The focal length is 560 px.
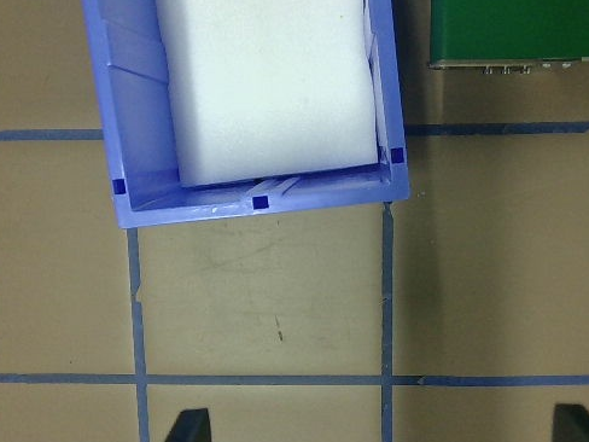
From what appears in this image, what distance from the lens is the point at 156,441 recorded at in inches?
22.48

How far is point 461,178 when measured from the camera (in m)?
0.495

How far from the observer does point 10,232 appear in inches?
21.88

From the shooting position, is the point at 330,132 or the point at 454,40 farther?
the point at 330,132

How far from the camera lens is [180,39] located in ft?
1.535

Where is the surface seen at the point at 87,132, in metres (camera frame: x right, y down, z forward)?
(-0.191, -0.082, 0.531)

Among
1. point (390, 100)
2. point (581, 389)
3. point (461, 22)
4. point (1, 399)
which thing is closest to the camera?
point (390, 100)

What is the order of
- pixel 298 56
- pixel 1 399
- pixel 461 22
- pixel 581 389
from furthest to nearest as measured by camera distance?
pixel 1 399 > pixel 581 389 > pixel 298 56 > pixel 461 22

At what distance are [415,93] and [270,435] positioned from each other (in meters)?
0.357

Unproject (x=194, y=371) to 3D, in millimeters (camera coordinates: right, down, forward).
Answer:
(-97, 147, 555)

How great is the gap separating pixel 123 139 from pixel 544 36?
313mm

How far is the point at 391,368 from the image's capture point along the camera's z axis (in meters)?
0.530

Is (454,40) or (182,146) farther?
(182,146)

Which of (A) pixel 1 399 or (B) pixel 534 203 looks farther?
(A) pixel 1 399

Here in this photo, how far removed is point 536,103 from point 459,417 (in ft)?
0.993

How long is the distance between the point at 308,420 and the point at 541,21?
0.411m

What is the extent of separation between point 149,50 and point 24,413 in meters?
0.391

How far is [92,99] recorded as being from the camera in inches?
20.69

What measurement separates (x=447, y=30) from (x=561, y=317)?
28.3 cm

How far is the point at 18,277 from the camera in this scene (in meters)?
0.562

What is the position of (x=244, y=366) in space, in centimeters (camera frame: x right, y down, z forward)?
(-4.8, 14.1, 54.8)

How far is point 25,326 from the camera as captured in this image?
1.867 ft

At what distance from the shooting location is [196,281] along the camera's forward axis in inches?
21.28
